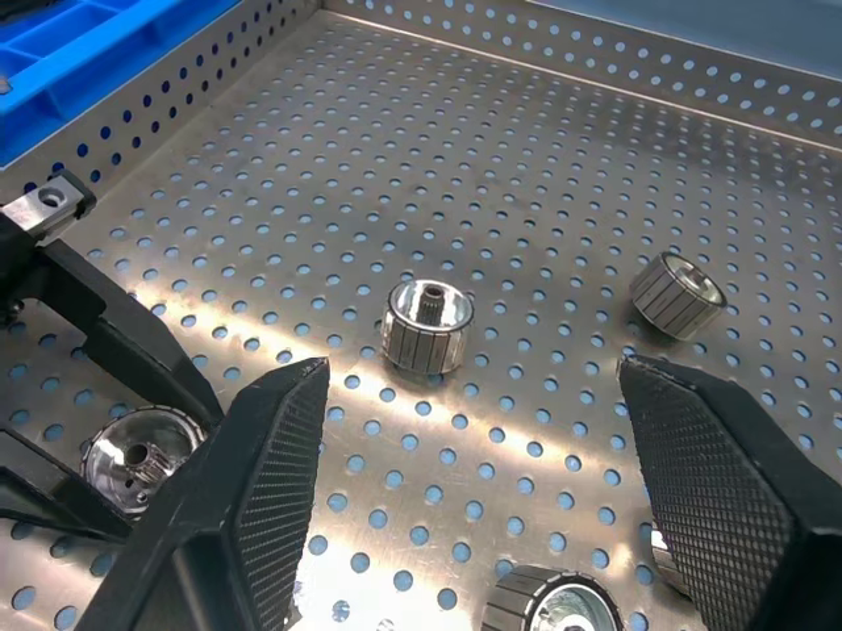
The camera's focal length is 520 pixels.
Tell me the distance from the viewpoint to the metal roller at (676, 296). about 232 mm
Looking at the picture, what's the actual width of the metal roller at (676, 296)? about 37 mm
